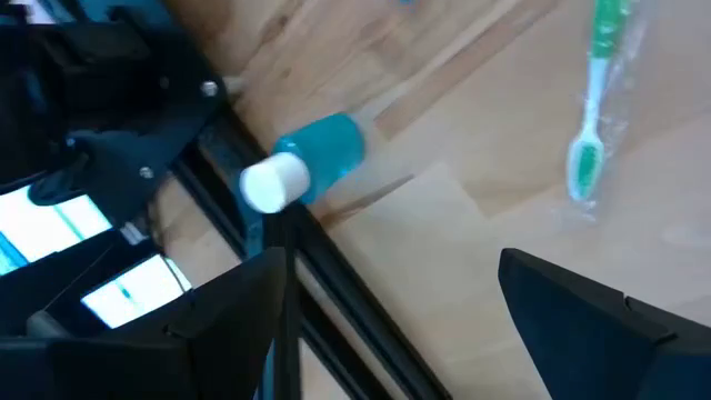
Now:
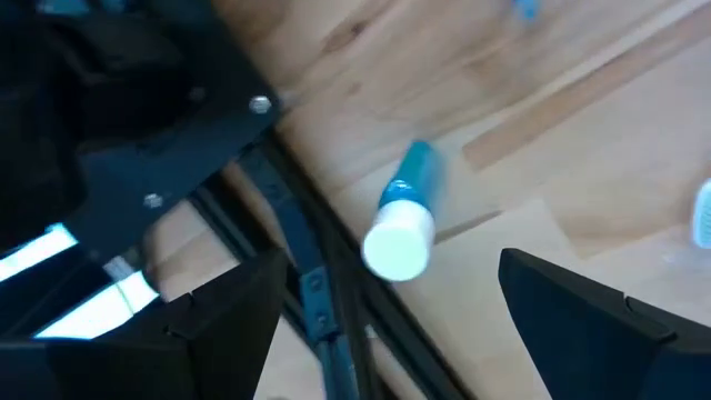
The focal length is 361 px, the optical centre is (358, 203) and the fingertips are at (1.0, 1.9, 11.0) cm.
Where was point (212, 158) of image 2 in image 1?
[181, 135]
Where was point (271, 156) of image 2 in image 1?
[224, 131]
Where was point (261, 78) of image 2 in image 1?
[211, 67]
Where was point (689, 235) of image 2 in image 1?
[567, 190]
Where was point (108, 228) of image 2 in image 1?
[119, 197]
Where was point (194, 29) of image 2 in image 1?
[159, 30]
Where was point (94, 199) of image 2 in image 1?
[105, 173]
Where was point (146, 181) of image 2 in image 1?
[140, 157]
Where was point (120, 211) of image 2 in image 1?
[125, 182]
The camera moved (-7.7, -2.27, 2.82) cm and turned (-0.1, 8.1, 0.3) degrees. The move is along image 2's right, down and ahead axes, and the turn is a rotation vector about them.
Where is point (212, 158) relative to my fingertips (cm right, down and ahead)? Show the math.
Same point in image 1: (181, 135)
Lens distortion: small
Without the rotation = (181, 135) rotated by (0.1, -8.1, -0.3) degrees = (112, 130)
Disparity in x = 112 - 212 = -100 px
Pixels from centre = 112 - 358 = -246 px
Depth = (focal length * move right - pixels from centre * move ahead) / disparity = (361 * (-7.7) - (-246) * 2.82) / (-100) = (-2779.7 - (-693.72)) / (-100) = -2085.98 / (-100) = 20.9 cm
Right of the camera = (x - centre x) * depth / focal length = (212 - 358) * 20.9 / 361 = -8.5 cm
Down from the camera = (y - centre y) * depth / focal length = (158 - 203) * 20.9 / 361 = -2.6 cm
Offset = (right, down, depth) - fingertips = (-8.5, -2.6, 20.9) - (1.0, 1.9, 11.0) = (-9.5, -4.5, 9.9) cm
Between the fingers? no
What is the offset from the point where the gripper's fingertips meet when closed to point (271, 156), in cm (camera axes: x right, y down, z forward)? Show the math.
Same point in image 1: (224, 131)
Lens distortion: small
Without the rotation = (224, 131) rotated by (0.1, -8.1, -0.3) degrees = (162, 126)
Disparity in x = 162 - 271 = -109 px
Pixels from centre = 162 - 358 = -196 px
Depth = (focal length * move right - pixels from centre * move ahead) / disparity = (361 * (-7.7) - (-196) * 2.82) / (-109) = (-2779.7 - (-552.72)) / (-109) = -2226.98 / (-109) = 20.4 cm
Right of the camera = (x - centre x) * depth / focal length = (271 - 358) * 20.4 / 361 = -4.9 cm
Down from the camera = (y - centre y) * depth / focal length = (156 - 203) * 20.4 / 361 = -2.7 cm
Offset = (right, down, depth) - fingertips = (-4.9, -2.7, 20.4) - (1.0, 1.9, 11.0) = (-5.9, -4.6, 9.4) cm
Between the fingers? no
